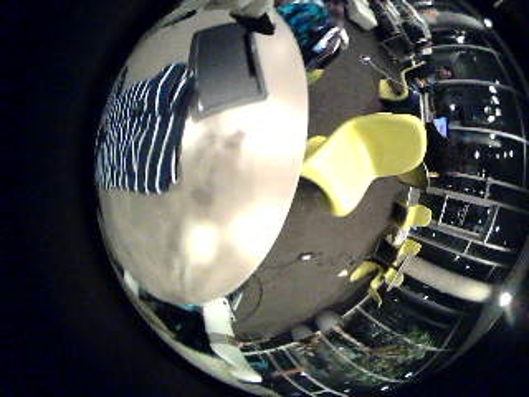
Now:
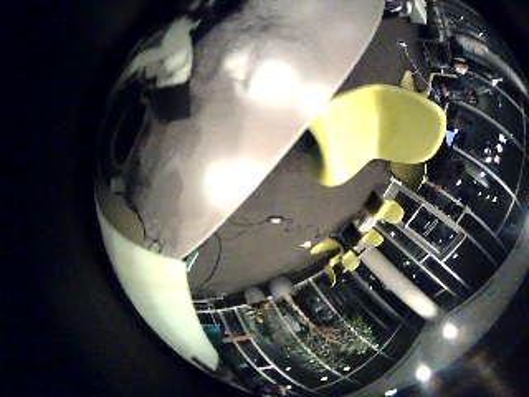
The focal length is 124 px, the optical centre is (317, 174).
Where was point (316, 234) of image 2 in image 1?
[350, 260]
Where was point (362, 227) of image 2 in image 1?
[397, 240]
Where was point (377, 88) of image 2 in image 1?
[353, 122]
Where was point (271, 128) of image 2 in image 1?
[275, 215]
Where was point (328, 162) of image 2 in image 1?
[333, 198]
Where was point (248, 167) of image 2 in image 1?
[271, 232]
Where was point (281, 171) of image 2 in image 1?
[298, 213]
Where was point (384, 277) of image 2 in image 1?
[434, 281]
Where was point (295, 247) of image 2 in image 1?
[332, 278]
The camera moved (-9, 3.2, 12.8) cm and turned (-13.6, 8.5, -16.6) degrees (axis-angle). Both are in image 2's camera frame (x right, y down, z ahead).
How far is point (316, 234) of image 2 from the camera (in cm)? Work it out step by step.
Match in image 1: (350, 260)
Lens distortion: too large to triangulate
Depth by eye ~ 198.2 cm
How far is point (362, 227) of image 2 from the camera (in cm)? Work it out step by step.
Match in image 1: (397, 240)
Lens distortion: too large to triangulate
Depth by eye ~ 328.1 cm
